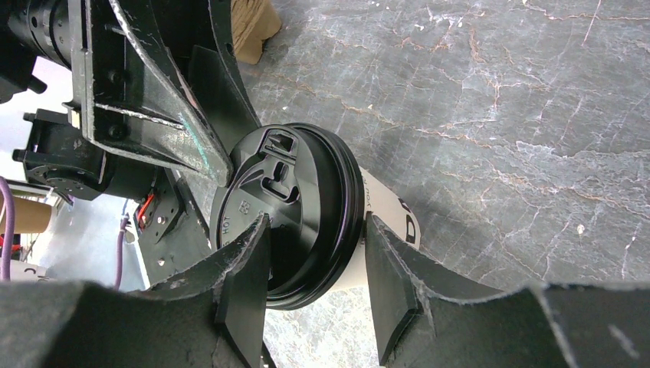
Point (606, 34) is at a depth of 19 centimetres.
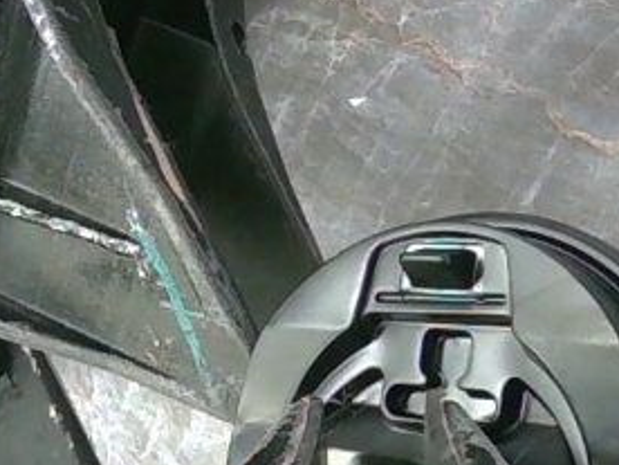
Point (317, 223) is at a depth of 34 centimetres.
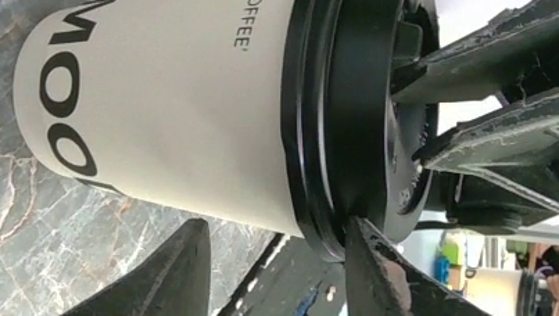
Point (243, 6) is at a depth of 15 centimetres.
